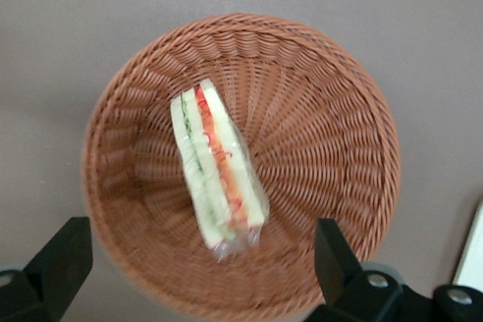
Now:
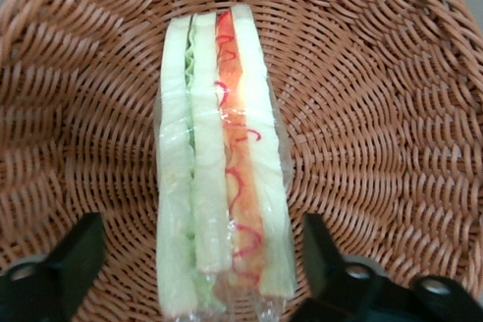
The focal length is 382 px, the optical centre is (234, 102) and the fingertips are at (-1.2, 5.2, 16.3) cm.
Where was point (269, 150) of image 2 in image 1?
[237, 160]
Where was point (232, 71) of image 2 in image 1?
[209, 124]
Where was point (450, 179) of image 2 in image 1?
[368, 168]
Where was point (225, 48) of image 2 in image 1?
[203, 109]
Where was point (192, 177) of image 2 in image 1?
[204, 185]
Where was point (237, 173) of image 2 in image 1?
[224, 177]
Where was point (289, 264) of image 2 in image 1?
[260, 209]
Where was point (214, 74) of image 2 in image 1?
[201, 128]
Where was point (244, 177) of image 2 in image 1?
[228, 178]
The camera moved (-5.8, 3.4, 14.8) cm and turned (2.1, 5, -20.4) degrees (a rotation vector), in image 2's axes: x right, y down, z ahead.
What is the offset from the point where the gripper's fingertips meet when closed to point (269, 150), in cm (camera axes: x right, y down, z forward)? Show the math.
Same point in image 1: (237, 160)
Lens distortion: small
Without the rotation = (237, 160) rotated by (-2.1, -5, 20.4) degrees = (181, 166)
Shift in x = 181 - 269 = -88 px
Pixels from centre = 181 - 234 = -53 px
Depth = (focal length × move right - pixels from centre × move ahead) / shift = (382 × (-5.8) - (-53) × 14.8) / (-88) = (-2215.6 - (-784.4)) / (-88) = -1431.2 / (-88) = 16.3 cm
Right of the camera = (x - centre x) × depth / focal length = (269 - 234) × 16.3 / 382 = 1.5 cm
Down from the camera = (y - centre y) × depth / focal length = (150 - 102) × 16.3 / 382 = 2.0 cm
Offset = (right, down, depth) - fingertips = (1.5, 2.0, 16.3) - (-1.2, 5.2, 16.3) = (2.7, -3.2, 0.0) cm
Between the fingers? no
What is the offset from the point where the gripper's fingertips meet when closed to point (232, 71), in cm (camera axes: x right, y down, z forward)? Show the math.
Same point in image 1: (209, 124)
Lens distortion: small
Without the rotation = (209, 124) rotated by (-2.1, -5, 20.4) degrees = (167, 122)
Shift in x = 167 - 232 = -65 px
Pixels from centre = 167 - 234 = -67 px
Depth = (focal length × move right - pixels from centre × move ahead) / shift = (382 × (-5.8) - (-67) × 14.8) / (-65) = (-2215.6 - (-991.6)) / (-65) = -1224 / (-65) = 18.8 cm
Right of the camera = (x - centre x) × depth / focal length = (232 - 234) × 18.8 / 382 = -0.1 cm
Down from the camera = (y - centre y) × depth / focal length = (71 - 102) × 18.8 / 382 = -1.5 cm
Offset = (right, down, depth) - fingertips = (-0.1, -1.5, 18.8) - (-1.2, 5.2, 16.3) = (1.1, -6.7, 2.5) cm
Between the fingers? no
